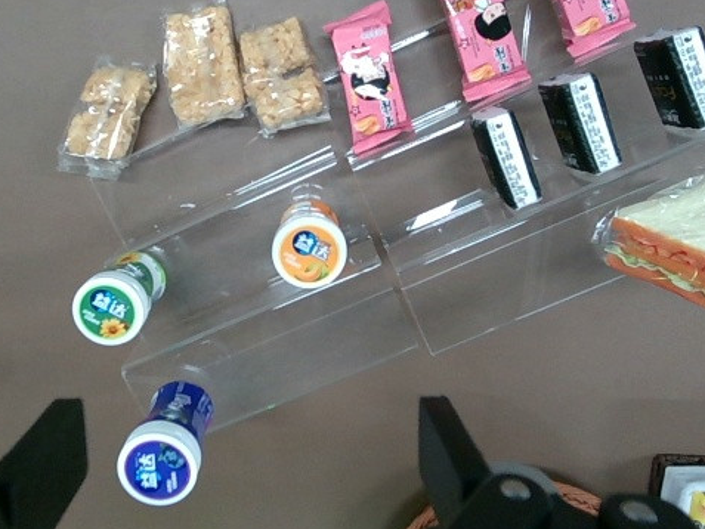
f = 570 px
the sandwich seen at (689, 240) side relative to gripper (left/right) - right
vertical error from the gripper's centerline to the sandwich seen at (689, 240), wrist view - 6 millimetres up
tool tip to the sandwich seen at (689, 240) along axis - 208 millimetres
